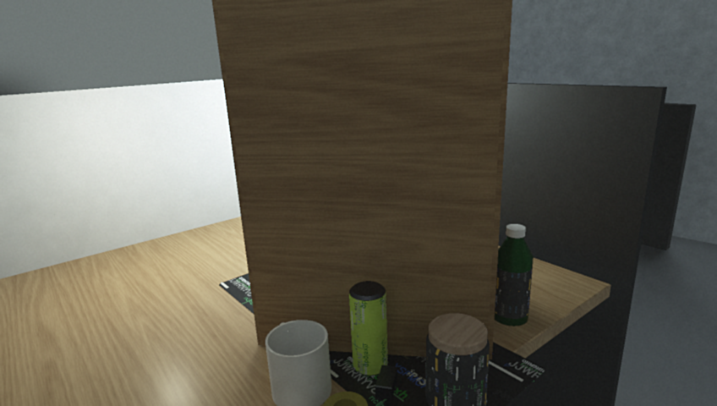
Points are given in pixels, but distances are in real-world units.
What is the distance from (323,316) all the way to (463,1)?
49.1 centimetres

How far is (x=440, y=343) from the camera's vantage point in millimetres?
559

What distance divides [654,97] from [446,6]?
1.705ft

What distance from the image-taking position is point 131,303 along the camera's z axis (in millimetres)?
909

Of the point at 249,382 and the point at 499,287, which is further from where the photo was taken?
the point at 499,287

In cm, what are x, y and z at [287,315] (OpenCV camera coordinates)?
(-11.5, 18.0, 72.5)

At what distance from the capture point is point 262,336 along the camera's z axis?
74.6 centimetres

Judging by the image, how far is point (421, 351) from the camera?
2.320ft

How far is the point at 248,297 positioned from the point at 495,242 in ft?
1.689

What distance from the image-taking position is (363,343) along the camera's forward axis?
0.652 metres

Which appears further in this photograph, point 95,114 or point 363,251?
point 95,114

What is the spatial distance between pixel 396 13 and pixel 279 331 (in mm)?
459

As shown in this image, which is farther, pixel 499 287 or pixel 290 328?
pixel 499 287

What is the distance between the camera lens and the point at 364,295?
2.076ft

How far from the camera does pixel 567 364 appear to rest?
110.2cm

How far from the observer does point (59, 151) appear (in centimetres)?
105.8

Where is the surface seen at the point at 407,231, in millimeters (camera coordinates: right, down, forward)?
(70, 41, 647)
